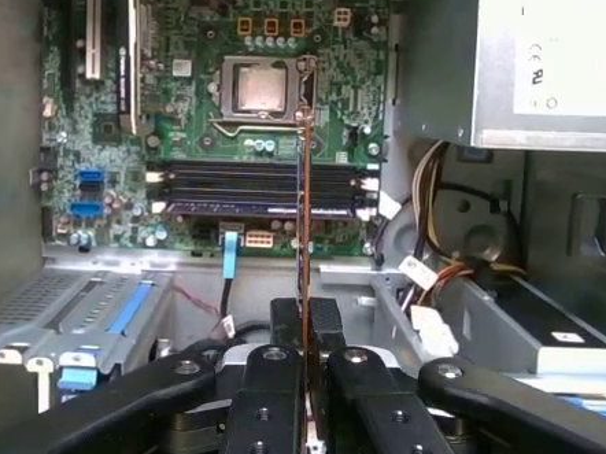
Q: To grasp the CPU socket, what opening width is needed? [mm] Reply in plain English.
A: It's about 47 millimeters across.
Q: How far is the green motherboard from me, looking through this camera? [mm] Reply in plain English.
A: Approximately 382 millimeters.
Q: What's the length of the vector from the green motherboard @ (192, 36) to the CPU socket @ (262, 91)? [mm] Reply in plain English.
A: That's roughly 63 millimeters.
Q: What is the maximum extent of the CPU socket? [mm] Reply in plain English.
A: I'd say 66 millimeters.
